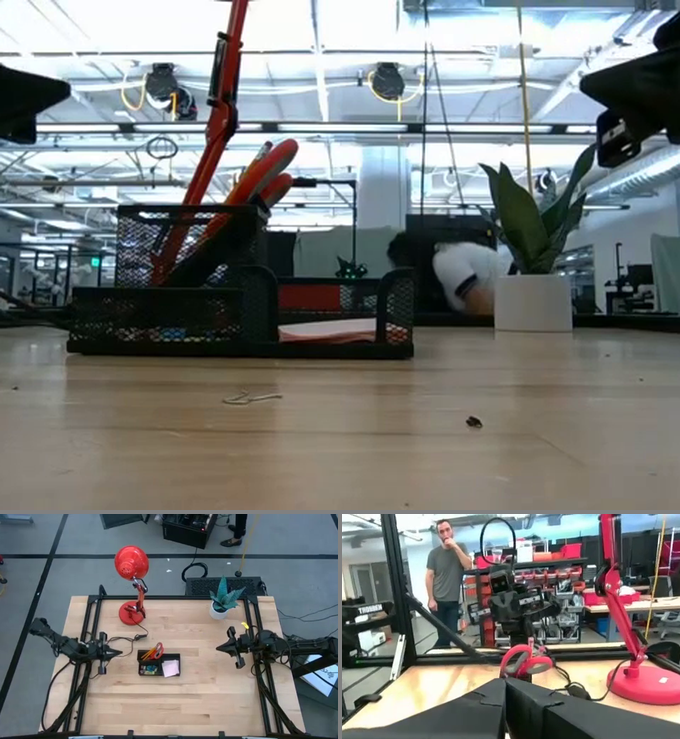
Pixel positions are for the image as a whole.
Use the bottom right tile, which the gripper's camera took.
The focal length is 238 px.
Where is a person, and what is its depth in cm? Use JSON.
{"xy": [445, 573], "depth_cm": 240.9}
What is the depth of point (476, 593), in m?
2.628
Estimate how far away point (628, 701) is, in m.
0.469
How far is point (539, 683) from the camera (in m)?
0.582
